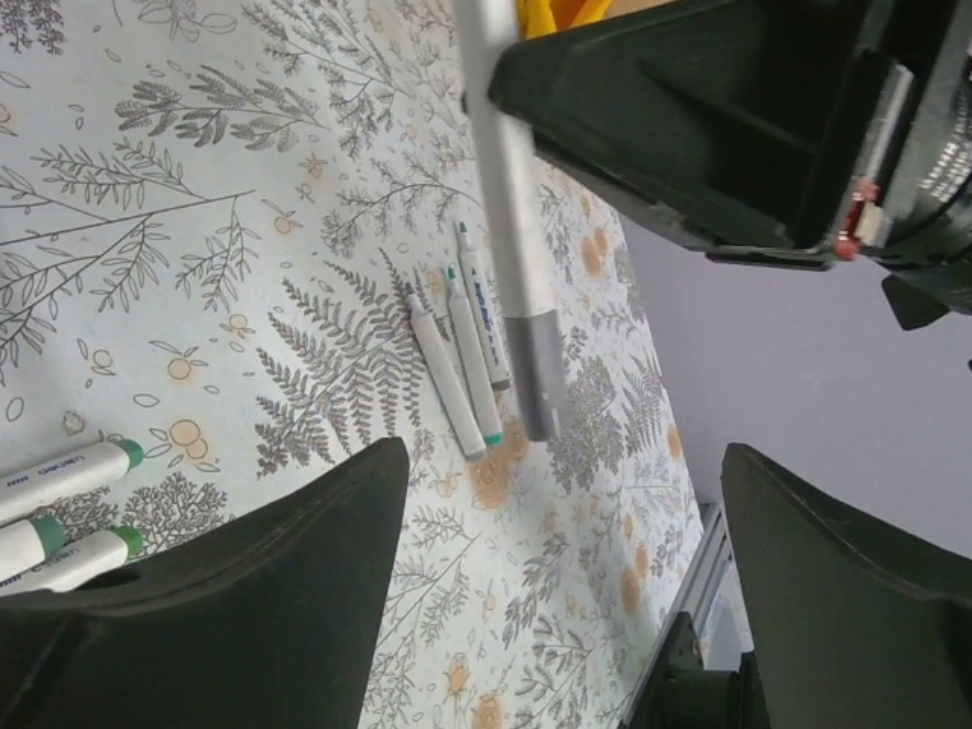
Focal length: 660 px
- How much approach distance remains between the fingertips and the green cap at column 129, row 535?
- 1.1 centimeters in the pointing direction.
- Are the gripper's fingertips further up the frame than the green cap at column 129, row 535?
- Yes.
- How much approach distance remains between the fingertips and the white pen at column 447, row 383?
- 15.4 centimeters in the pointing direction.
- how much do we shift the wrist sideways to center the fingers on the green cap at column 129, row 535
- 14.2 centimeters left.
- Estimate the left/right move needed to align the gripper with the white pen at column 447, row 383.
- My estimate is 7.3 centimeters left.
